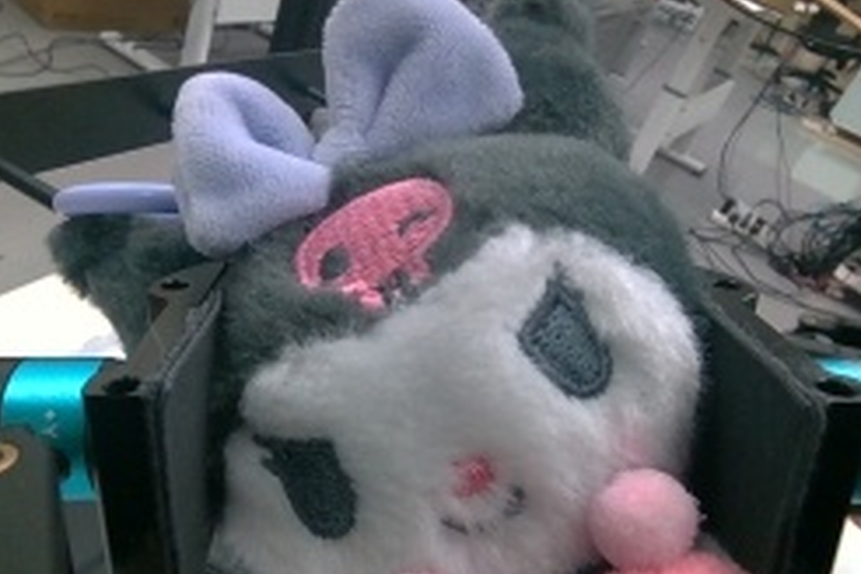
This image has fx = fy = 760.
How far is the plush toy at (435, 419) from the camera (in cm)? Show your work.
True span ~ 6.1 cm
Edges: (220, 515), (697, 303)
Span in the image = sqrt((697 - 220)**2 + (515 - 303)**2) = 522 px
Distance = focal length * true span / span in the image = 760 * 6.1 / 522 = 8.9 cm
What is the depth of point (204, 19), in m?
2.058
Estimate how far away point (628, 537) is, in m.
0.077
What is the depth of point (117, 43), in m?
2.330
